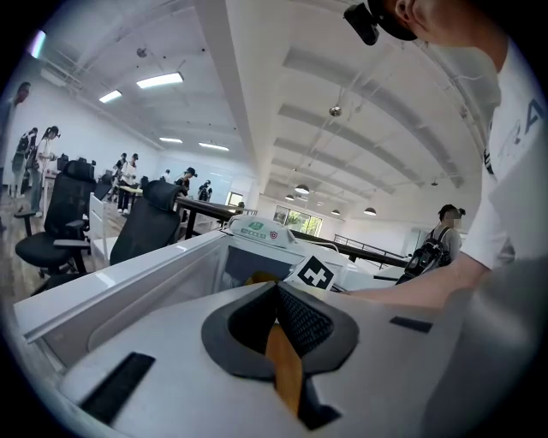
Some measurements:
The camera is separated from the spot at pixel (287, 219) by 557.9 centimeters.
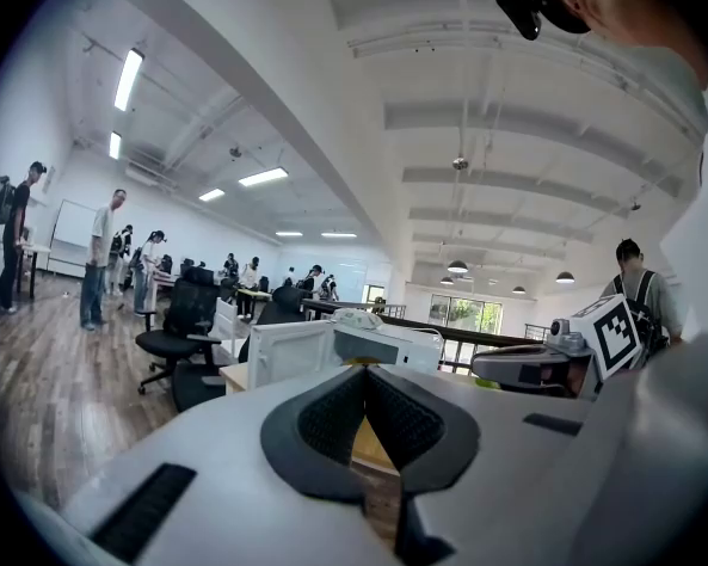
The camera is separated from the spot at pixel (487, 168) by 245.3 centimeters.
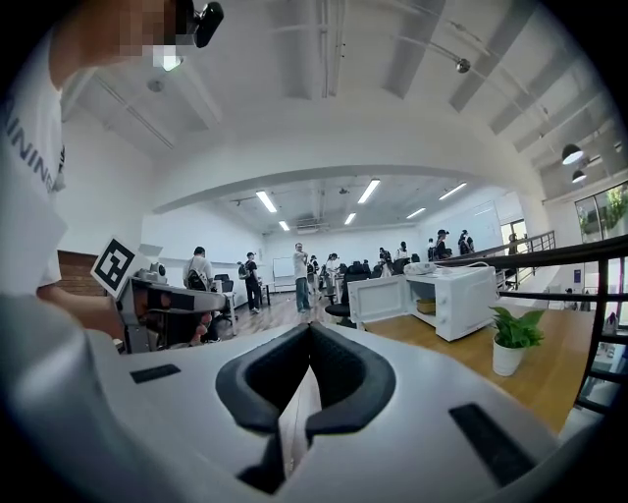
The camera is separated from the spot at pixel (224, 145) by 158.2 centimeters.
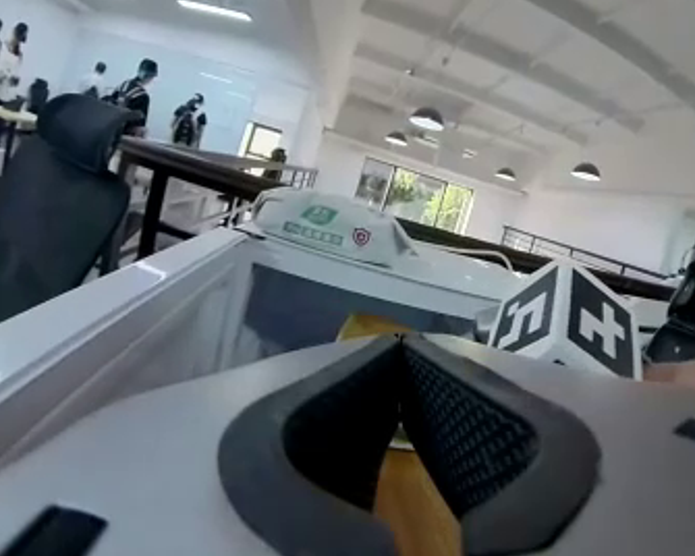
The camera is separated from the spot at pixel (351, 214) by 34.1 centimeters.
